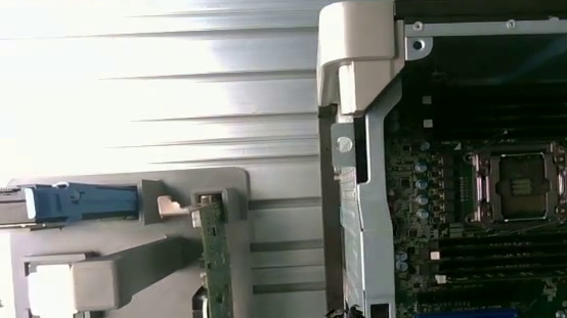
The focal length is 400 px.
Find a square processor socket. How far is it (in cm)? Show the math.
Position in the image: (522, 180)
Edges: (515, 147), (520, 226)
Apparent span = √((520 − 515)² + (226 − 147)²) = 79 px
Real span ≈ 7.2 cm
Depth = focal length × real span / apparent span = 400 × 7.2 / 79 = 36.5 cm
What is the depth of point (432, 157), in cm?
36.1
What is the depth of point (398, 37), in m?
0.209
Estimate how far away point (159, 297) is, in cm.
37.0
